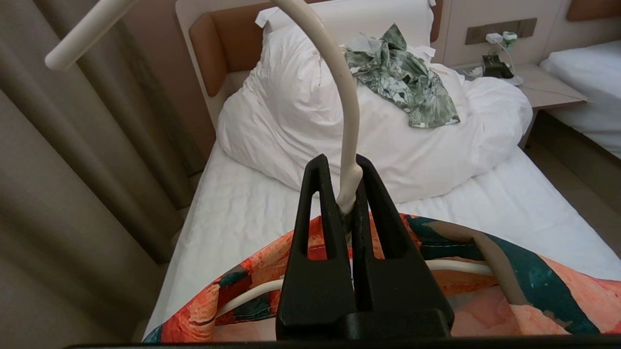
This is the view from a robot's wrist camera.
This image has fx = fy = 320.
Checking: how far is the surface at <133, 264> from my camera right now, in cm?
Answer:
Depth: 126.0 cm.
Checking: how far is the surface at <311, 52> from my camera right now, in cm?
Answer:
Depth: 95.8 cm.
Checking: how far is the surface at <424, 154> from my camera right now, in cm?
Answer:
Depth: 93.6 cm.
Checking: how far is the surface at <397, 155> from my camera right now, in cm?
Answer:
Depth: 93.2 cm.
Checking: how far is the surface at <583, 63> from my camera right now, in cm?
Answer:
Depth: 164.4 cm.
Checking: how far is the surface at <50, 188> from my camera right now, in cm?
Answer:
Depth: 94.8 cm.
